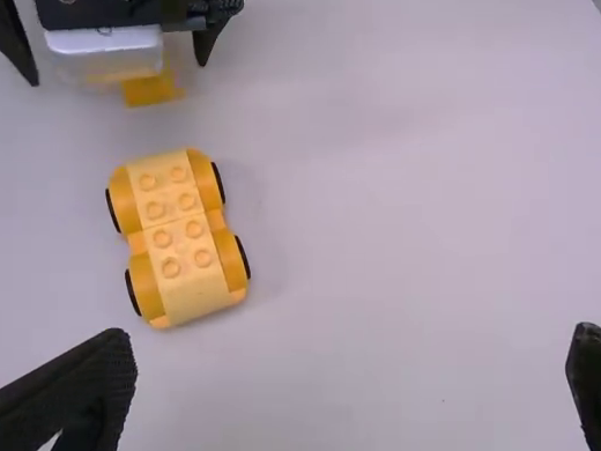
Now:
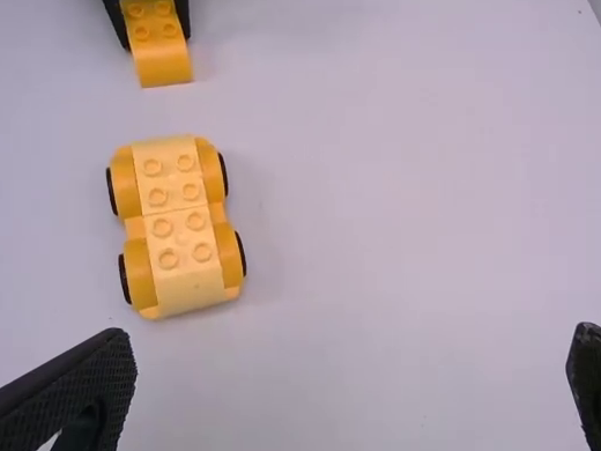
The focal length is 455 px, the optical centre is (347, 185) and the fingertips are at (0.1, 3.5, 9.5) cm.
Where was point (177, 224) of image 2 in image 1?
[176, 234]
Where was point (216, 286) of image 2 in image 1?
[220, 290]
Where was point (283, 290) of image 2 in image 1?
[287, 291]
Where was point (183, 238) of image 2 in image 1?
[182, 246]
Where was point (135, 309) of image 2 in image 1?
[145, 320]
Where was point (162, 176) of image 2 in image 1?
[157, 189]
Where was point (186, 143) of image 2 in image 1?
[178, 155]
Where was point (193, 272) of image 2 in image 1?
[196, 278]
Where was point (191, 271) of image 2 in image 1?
[193, 277]
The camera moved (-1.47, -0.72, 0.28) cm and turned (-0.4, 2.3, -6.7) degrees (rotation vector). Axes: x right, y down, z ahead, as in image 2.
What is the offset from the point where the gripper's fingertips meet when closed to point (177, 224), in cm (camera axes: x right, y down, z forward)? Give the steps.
Match in image 1: (176, 234)
Lens distortion: small
With the camera's turn undone = (176, 234) rotated by (0.4, -2.3, 6.7) degrees = (150, 210)
Parallax in x = 150 - 177 = -27 px
Pixels from centre = 150 - 347 = -197 px
Depth = (focal length · move right - pixels from centre · move ahead) / parallax = (455 · (-1.47) - (-197) · 0.28) / (-27) = (-668.85 - (-55.16)) / (-27) = -613.69 / (-27) = 22.7 cm
Right of the camera = (x - centre x) · depth / focal length = (177 - 347) · 22.7 / 455 = -8.5 cm
Down from the camera = (y - centre y) · depth / focal length = (224 - 185) · 22.7 / 455 = 1.9 cm
Offset = (right, down, depth) - fingertips = (-8.5, 1.9, 22.7) - (0.1, 3.5, 9.5) = (-8.6, -1.6, 13.2) cm
Is that point where the fingertips would close? no
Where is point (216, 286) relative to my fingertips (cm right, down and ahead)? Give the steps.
Match in image 1: (220, 290)
Lens distortion: small
With the camera's turn undone = (220, 290) rotated by (0.4, -2.3, 6.7) degrees = (189, 271)
Parallax in x = 189 - 216 = -27 px
Pixels from centre = 189 - 347 = -158 px
Depth = (focal length · move right - pixels from centre · move ahead) / parallax = (455 · (-1.47) - (-158) · 0.28) / (-27) = (-668.85 - (-44.24)) / (-27) = -624.61 / (-27) = 23.1 cm
Right of the camera = (x - centre x) · depth / focal length = (216 - 347) · 23.1 / 455 = -6.7 cm
Down from the camera = (y - centre y) · depth / focal length = (286 - 185) · 23.1 / 455 = 5.1 cm
Offset = (right, down, depth) - fingertips = (-6.7, 5.1, 23.1) - (0.1, 3.5, 9.5) = (-6.8, 1.6, 13.6) cm
Is that point where the fingertips would close? no
